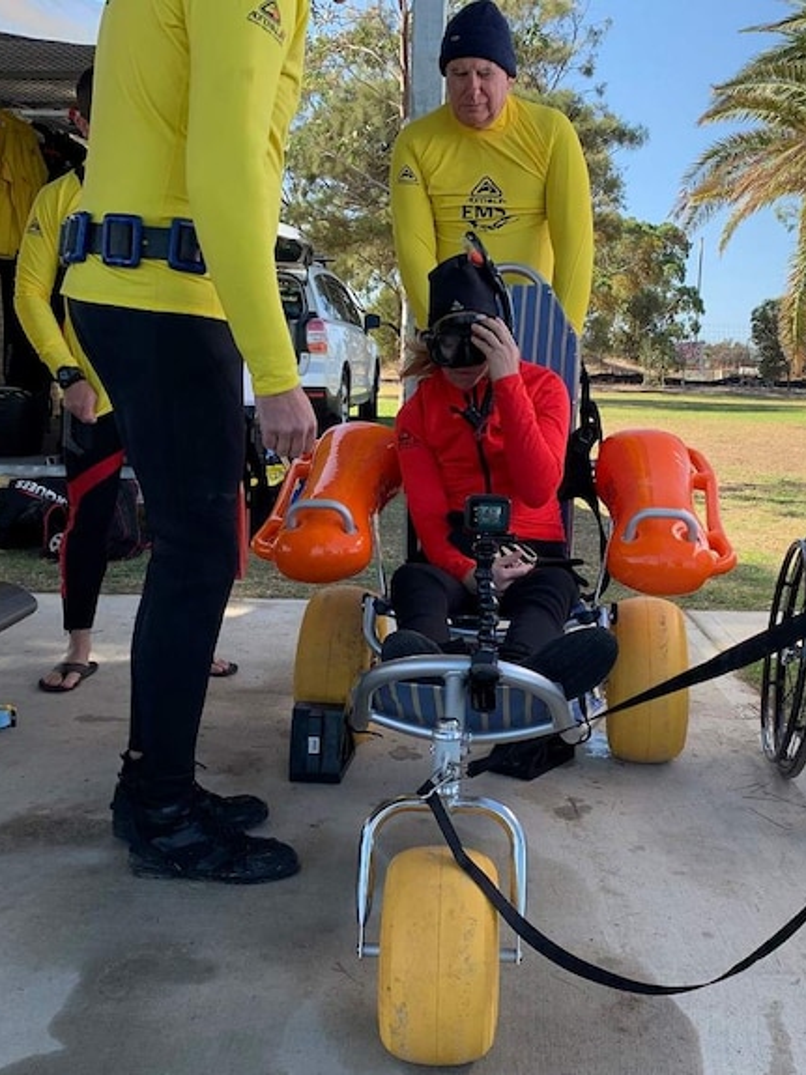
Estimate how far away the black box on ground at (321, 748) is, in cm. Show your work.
Opposite edges: (321, 703), (321, 784)
Physical span ~ 24.7 cm
Span in pixels = 784 - 703 = 81 px
Focal length ~ 1070 px
Distance from the camera = focal length * physical span / span in pixels = 1070 * 24.7 / 81 = 326.3 cm
